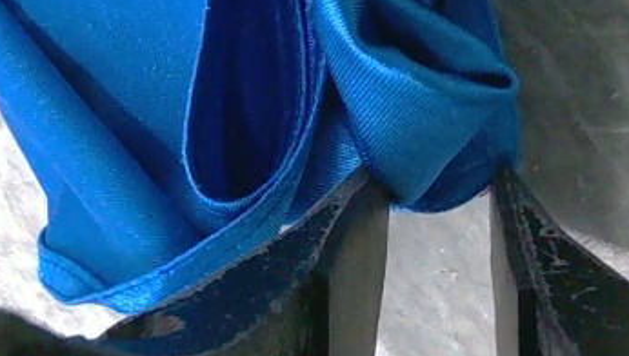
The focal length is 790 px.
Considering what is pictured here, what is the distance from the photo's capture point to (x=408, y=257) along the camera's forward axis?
0.566ft

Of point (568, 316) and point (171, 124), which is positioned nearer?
point (568, 316)

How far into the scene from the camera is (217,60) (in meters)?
0.15

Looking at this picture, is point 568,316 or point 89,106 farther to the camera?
point 89,106

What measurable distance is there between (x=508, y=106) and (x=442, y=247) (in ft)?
0.15

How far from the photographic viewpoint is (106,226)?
0.18 metres

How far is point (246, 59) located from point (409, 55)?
0.05 m

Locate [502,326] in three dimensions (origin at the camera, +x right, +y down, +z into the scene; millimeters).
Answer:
(27, 21, 111)

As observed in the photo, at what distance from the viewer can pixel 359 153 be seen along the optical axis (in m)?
0.13

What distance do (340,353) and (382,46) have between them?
4.3 centimetres

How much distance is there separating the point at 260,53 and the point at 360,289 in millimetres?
56

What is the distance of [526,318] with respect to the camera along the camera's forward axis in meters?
0.08

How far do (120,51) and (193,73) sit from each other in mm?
20

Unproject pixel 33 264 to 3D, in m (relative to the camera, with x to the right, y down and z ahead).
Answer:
(-0.083, 0.025, 0.265)

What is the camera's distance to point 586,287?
0.09 meters

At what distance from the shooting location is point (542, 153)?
0.14 metres

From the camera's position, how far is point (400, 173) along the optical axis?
0.13 meters

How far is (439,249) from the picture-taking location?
16.6 centimetres

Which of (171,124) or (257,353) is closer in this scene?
(257,353)

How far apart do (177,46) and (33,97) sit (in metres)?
0.03

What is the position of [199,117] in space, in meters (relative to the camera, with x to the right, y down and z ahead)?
(-0.021, -0.012, 0.154)
